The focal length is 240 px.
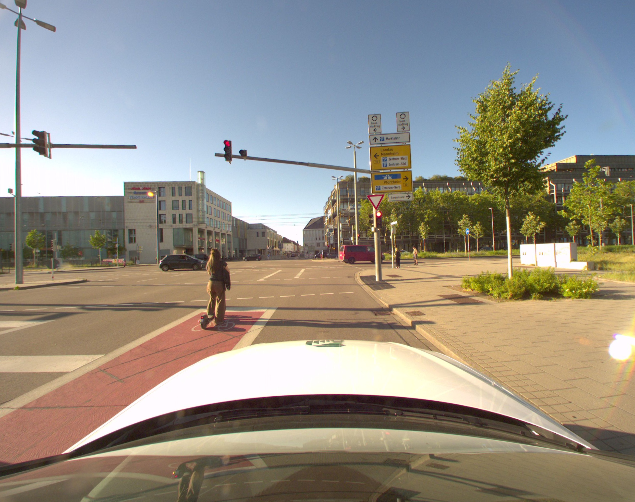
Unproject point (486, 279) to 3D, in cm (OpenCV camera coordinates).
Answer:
(484, 87, 700)

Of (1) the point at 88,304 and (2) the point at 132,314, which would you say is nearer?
(2) the point at 132,314

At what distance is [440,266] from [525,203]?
59.9m

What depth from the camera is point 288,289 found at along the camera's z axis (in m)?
9.43

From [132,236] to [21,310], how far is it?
222ft

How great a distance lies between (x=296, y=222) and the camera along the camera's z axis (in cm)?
3440

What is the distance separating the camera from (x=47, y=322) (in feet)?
17.4

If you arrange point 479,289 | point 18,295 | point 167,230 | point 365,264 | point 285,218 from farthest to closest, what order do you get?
point 167,230, point 285,218, point 365,264, point 18,295, point 479,289

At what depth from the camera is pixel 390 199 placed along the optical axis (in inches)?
437

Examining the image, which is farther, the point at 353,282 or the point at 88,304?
the point at 353,282

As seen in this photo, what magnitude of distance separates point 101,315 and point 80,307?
1.83 m

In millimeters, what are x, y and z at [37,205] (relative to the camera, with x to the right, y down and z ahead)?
(-70225, -10790, 58674)

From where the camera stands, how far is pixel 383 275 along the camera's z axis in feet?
45.0

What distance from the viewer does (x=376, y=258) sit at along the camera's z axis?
2480 cm

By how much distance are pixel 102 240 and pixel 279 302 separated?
4905 centimetres

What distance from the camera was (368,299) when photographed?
24.2 feet

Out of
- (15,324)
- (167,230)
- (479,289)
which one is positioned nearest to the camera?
(15,324)

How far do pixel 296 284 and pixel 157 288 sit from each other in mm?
6051

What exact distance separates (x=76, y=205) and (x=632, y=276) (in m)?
89.1

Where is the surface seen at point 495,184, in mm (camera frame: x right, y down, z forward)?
(5401, -1988, 7397)

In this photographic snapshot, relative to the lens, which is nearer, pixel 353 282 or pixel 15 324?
pixel 15 324

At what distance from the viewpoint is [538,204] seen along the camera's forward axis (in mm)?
60050

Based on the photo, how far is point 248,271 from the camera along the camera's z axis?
18584mm
